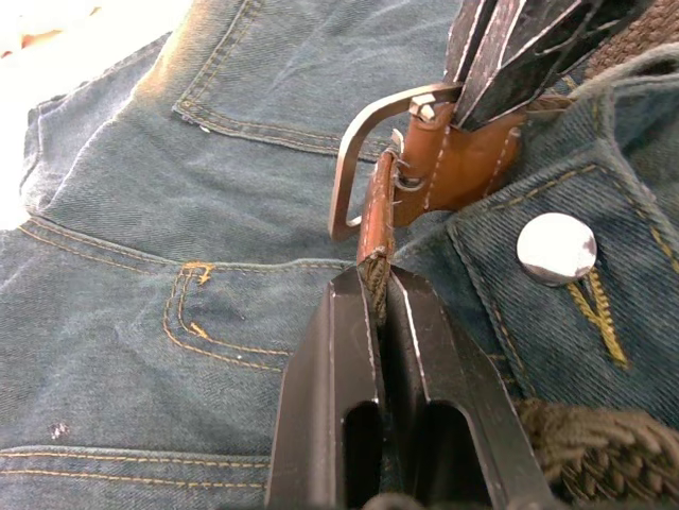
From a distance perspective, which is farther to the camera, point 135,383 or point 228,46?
point 228,46

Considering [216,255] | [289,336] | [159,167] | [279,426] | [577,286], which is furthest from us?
[159,167]

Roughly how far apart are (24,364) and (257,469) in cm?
12.9

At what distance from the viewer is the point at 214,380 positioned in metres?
0.126

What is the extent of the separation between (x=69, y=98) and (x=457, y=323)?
37.2 centimetres

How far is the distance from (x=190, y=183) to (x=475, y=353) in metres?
0.181

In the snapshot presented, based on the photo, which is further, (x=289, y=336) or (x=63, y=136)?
(x=63, y=136)

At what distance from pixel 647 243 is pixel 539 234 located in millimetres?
21

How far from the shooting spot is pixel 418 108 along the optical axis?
9.8cm

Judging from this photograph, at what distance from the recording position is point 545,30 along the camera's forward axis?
8.3 centimetres

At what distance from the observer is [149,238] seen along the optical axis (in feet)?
0.632

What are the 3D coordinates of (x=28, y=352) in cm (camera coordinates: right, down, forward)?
(-13.4, 4.2, 17.7)

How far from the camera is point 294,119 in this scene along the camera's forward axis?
0.216 m

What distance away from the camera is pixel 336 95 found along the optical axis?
0.217 metres

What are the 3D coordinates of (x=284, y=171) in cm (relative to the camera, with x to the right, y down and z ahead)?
(-2.6, -3.8, 19.5)

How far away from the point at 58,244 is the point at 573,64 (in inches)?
8.75

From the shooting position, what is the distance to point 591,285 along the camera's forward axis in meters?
0.090

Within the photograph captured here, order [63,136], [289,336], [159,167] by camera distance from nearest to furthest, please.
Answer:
[289,336], [159,167], [63,136]

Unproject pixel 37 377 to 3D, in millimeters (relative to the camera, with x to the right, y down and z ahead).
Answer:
(-121, 50, 166)

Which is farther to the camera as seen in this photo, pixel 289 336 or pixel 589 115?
pixel 289 336

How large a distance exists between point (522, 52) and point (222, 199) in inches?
5.71

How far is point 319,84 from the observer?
0.743ft

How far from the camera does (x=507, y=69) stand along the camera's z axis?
8.7cm
